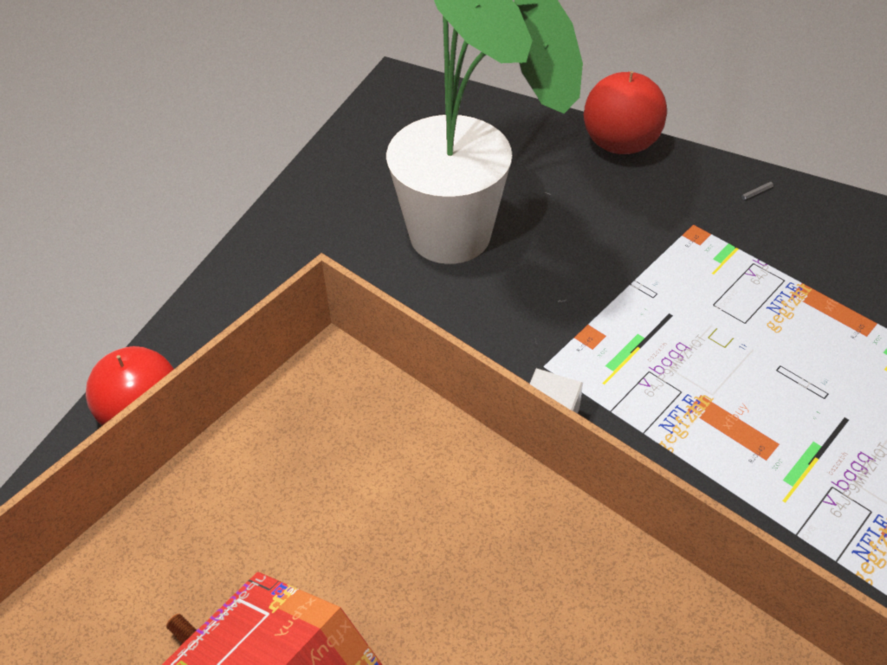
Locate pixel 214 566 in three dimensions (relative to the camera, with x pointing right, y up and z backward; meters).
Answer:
(-0.152, -0.155, -0.645)

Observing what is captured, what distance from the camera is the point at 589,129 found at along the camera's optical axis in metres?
0.892

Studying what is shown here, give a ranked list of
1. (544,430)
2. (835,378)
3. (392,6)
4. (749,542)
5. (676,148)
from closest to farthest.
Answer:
1. (749,542)
2. (544,430)
3. (835,378)
4. (676,148)
5. (392,6)

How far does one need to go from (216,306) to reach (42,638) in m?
0.289

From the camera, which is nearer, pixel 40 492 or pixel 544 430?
pixel 40 492

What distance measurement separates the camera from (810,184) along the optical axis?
2.898 feet

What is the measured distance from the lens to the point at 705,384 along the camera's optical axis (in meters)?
0.739

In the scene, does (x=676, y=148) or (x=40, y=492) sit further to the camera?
(x=676, y=148)

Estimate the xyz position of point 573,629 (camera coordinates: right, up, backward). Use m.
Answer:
(0.082, -0.188, -0.614)

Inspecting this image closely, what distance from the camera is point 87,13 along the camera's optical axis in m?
2.415

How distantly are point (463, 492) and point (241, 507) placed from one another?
6.08 inches

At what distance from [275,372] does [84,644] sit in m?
0.235

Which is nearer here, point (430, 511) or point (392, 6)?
point (430, 511)

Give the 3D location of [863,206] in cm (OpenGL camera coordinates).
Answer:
(37.2, 11.2, -86.3)

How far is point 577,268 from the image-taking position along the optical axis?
2.688 feet

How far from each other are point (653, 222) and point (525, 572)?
357 mm

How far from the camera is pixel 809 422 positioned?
715 millimetres

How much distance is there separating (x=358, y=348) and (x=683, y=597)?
0.305 m

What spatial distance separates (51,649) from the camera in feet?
2.002

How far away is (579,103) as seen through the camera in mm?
2155

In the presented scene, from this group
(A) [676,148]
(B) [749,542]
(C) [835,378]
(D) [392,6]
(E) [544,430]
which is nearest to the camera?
(B) [749,542]

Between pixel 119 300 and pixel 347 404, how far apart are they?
1.195 meters

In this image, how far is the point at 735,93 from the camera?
2169mm
